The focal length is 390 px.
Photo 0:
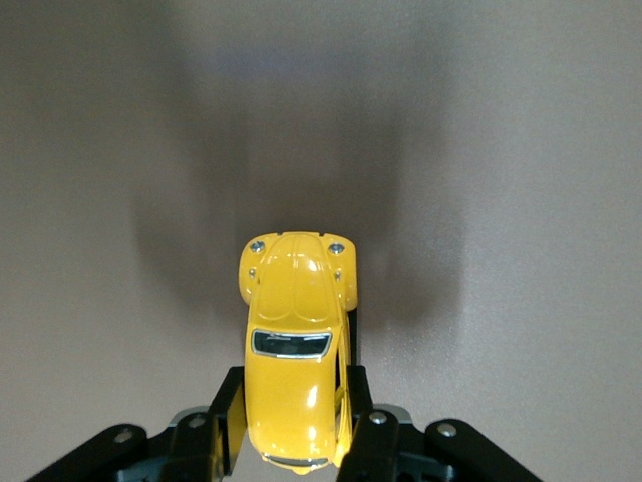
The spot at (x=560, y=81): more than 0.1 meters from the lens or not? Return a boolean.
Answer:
True
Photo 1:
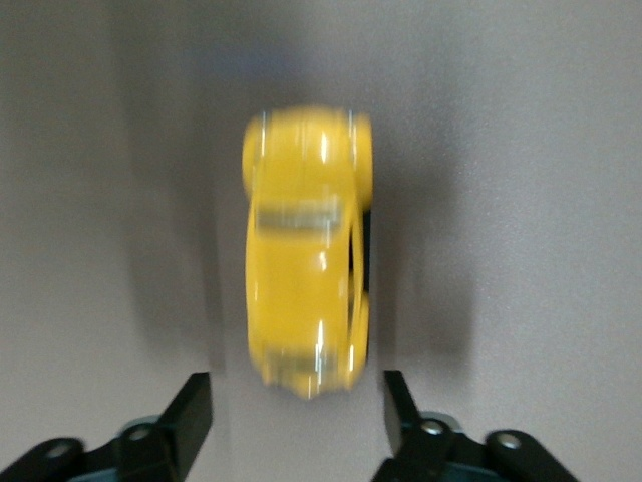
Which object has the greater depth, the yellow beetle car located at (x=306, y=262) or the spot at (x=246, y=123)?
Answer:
The spot at (x=246, y=123)
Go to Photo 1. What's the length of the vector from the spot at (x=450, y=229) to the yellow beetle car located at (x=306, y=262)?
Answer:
Approx. 0.061 meters
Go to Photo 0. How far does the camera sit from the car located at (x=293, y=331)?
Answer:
Approx. 0.127 meters
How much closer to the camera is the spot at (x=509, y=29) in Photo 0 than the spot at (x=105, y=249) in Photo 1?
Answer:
0.030 meters
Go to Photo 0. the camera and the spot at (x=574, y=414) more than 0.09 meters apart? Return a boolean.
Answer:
True
